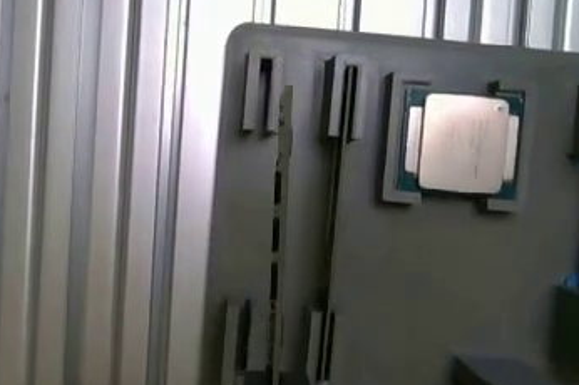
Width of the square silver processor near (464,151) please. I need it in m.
0.039
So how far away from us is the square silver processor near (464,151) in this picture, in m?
0.283
